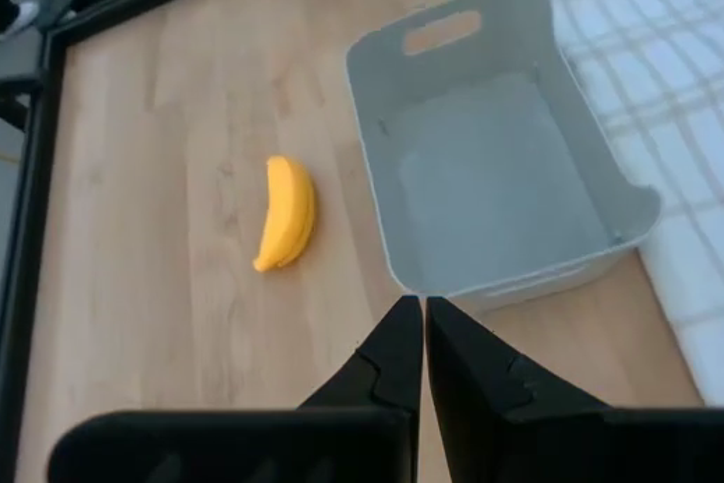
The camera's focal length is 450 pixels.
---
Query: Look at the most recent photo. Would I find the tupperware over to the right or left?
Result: Right
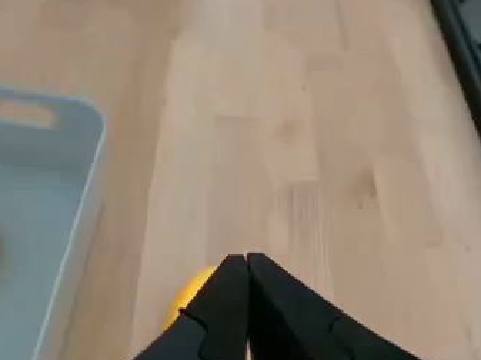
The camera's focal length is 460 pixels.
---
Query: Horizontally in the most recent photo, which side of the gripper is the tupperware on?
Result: Left
